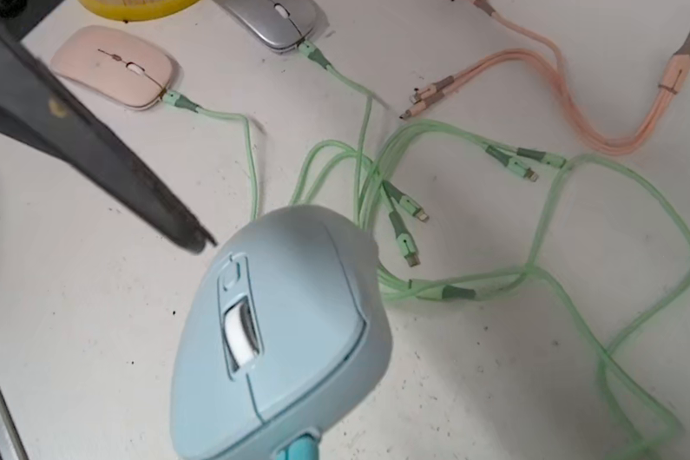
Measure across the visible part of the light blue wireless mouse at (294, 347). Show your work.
True size ≈ 4.9 cm
Endpoints: (185, 320), (386, 370)
Apparent size = sqrt((386 - 185)^2 + (370 - 320)^2) = 207 px
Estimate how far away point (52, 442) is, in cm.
36.0
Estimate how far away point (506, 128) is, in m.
0.434
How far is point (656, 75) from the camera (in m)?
0.443
